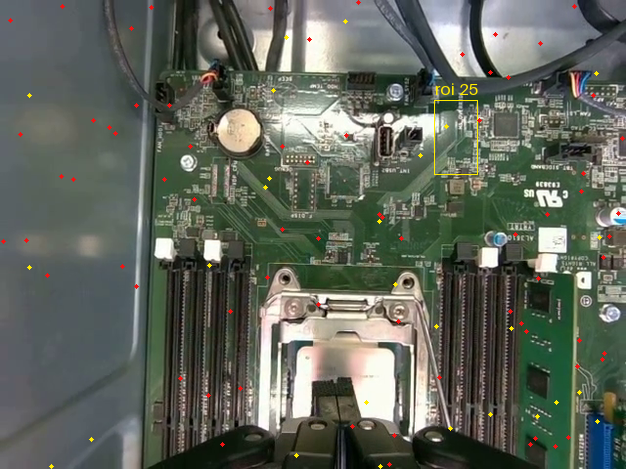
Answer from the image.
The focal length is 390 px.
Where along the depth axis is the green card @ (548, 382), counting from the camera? 0.153 meters
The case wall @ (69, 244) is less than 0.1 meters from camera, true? no
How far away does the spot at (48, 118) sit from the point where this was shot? 0.113 meters
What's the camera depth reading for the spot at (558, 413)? 0.148 meters
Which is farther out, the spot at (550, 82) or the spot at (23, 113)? the spot at (550, 82)
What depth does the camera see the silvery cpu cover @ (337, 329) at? 0.169 meters
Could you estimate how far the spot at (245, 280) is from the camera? 0.176 meters
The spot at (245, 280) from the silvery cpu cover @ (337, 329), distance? 0.046 meters
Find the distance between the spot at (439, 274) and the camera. 0.177 meters
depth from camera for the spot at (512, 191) 0.177 meters
